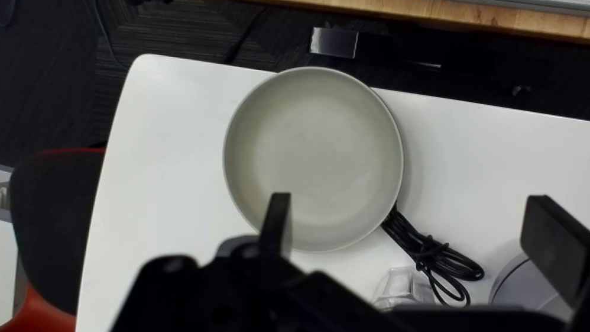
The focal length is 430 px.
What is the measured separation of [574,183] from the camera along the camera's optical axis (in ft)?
1.546

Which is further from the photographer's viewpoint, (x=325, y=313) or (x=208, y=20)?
(x=208, y=20)

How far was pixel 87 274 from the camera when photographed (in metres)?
0.685

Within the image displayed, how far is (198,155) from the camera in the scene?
0.604m

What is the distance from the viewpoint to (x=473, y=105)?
49.4cm

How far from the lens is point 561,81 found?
1119 millimetres

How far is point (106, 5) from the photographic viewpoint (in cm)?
154.9

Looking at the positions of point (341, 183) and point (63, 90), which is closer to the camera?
point (341, 183)

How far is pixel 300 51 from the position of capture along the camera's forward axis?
1.353 meters

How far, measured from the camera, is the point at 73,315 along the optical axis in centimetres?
110.2

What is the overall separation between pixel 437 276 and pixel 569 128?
22.8 cm

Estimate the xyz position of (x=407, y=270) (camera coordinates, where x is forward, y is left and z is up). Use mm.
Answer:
(533, -140, -131)

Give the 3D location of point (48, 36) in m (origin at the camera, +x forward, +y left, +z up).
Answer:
(1.638, 0.884, 0.468)

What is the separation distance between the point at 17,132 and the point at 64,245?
89.1 centimetres

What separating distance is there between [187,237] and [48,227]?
63.0cm

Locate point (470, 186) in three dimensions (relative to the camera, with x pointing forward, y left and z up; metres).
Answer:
(0.505, -0.210, -0.024)

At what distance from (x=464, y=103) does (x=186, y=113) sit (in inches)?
14.25

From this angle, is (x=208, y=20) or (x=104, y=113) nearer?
(x=208, y=20)

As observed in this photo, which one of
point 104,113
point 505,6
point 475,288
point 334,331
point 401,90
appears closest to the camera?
point 334,331

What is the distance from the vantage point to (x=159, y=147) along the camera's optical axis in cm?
62.0

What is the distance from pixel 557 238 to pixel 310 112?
425 mm

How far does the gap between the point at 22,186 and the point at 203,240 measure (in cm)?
70.4

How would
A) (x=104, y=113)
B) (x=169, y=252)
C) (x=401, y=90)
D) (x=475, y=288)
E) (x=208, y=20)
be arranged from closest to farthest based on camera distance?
(x=475, y=288), (x=169, y=252), (x=401, y=90), (x=208, y=20), (x=104, y=113)
